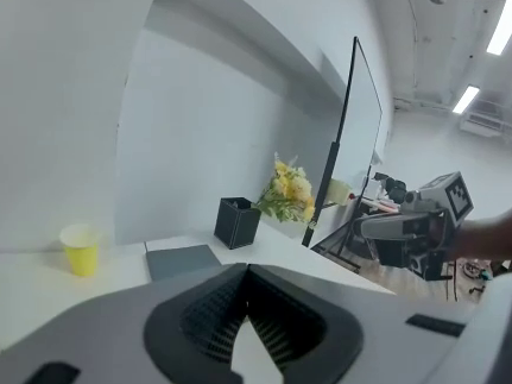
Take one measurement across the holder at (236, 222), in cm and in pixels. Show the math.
True size ≈ 11.7 cm
Opposite edges: (216, 219), (257, 227)
Size in pixels = √((257 - 216)² + (227 - 219)²) = 42 px
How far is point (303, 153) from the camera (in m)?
1.165
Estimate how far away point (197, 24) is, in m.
0.486
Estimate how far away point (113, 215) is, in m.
0.333
